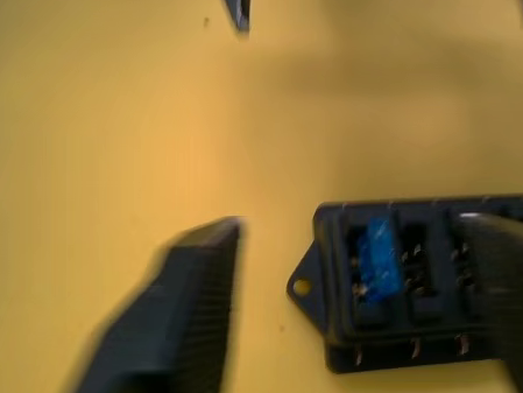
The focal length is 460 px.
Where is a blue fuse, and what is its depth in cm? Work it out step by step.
Location: (377, 261)
Endpoints: (370, 221), (384, 298)
Size in pixels = √((384 − 370)² + (298 − 221)²) = 78 px
True size ≈ 2.1 cm
Depth = focal length × true size ÷ size in pixels = 460 × 2.1 ÷ 78 = 12.4 cm
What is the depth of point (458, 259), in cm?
12.8
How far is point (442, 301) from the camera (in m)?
0.120
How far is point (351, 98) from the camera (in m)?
0.171
